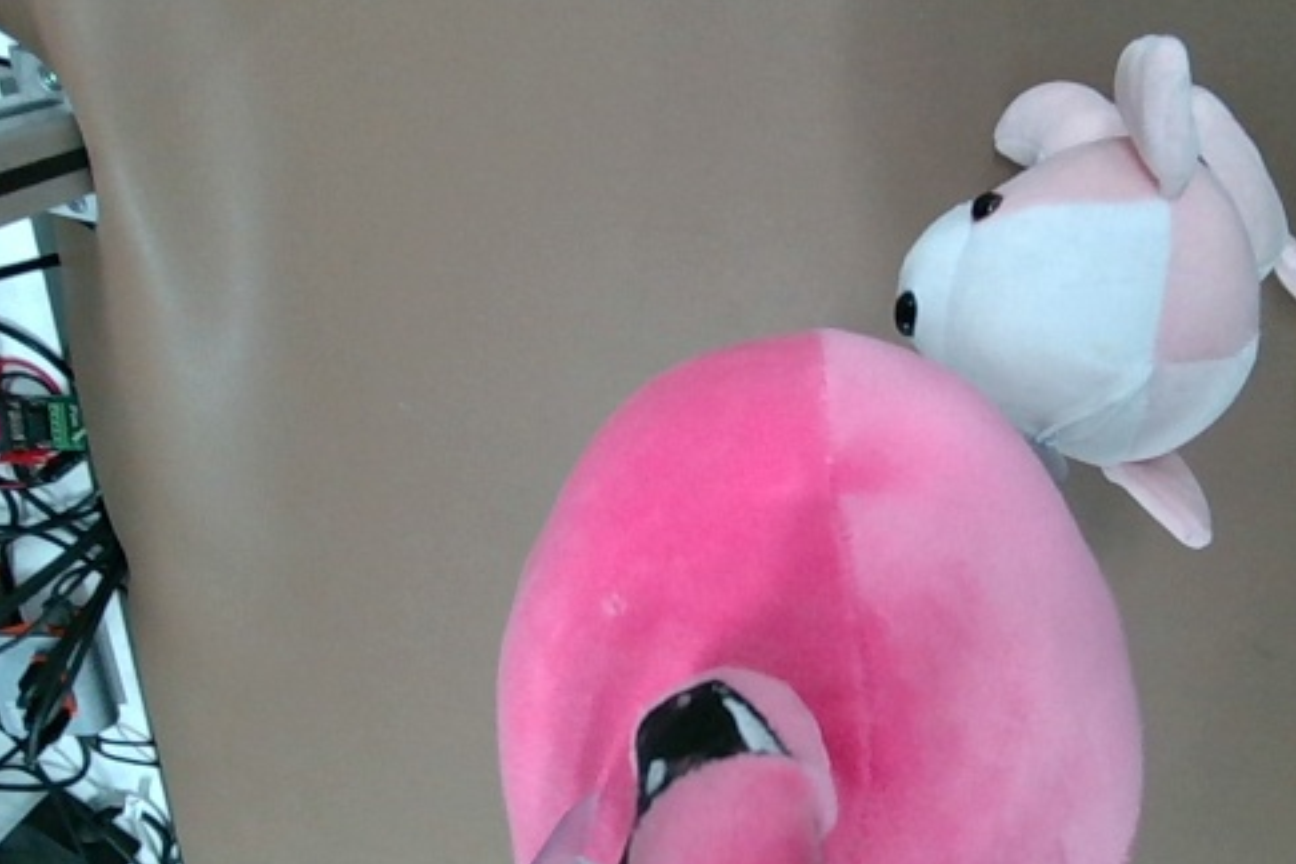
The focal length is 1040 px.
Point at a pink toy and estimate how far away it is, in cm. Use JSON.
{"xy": [806, 521], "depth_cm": 16.0}
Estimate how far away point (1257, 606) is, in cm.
52.9
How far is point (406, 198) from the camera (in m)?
0.489
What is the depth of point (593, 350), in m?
0.515
